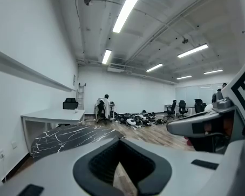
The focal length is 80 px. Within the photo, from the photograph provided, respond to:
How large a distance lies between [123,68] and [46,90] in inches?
163.74

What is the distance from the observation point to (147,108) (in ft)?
18.57

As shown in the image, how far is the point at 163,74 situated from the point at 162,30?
4.19 m

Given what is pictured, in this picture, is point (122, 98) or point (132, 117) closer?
point (132, 117)

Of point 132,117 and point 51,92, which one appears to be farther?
point 132,117

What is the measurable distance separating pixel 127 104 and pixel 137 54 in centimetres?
299.8

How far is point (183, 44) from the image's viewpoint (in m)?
2.84

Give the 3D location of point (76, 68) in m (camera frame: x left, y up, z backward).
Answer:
(2.527, 1.645, -4.020)

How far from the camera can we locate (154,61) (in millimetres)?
4674

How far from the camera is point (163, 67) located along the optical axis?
537.9cm

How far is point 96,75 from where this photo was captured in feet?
15.48

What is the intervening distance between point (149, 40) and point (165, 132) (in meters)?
3.49

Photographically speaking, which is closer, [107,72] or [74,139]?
[74,139]

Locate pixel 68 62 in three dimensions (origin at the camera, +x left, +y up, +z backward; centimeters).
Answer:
(205.2, 137.0, -263.6)

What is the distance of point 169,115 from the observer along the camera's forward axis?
4779 mm

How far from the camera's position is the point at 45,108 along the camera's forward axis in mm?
1459

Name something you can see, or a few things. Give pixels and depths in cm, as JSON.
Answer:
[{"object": "table", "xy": [73, 137], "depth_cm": 59.9}]

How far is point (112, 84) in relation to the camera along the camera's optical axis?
5.02 m
